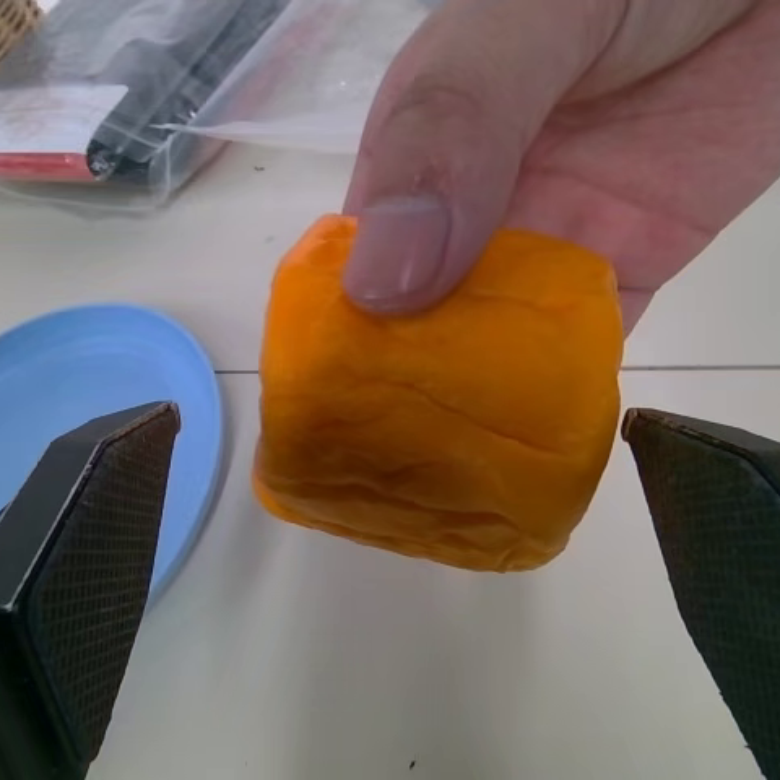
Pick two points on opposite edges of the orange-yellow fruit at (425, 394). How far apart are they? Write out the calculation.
Physical span ≈ 5.3 cm
Endpoints: (260, 380), (618, 411)
Span in the image = √((618 − 260)² + (411 − 380)²) = 359 px
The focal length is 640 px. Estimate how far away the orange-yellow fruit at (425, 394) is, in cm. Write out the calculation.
Distance from the camera = focal length × physical span / span in the image = 640 × 5.3 / 359 = 9.4 cm
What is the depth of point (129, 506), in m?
0.082
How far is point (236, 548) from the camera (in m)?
0.254
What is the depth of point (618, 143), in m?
0.111
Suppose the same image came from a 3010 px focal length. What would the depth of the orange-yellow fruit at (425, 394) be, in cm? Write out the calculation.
Distance from the camera = focal length × physical span / span in the image = 3010 × 5.3 / 359 = 44.4 cm
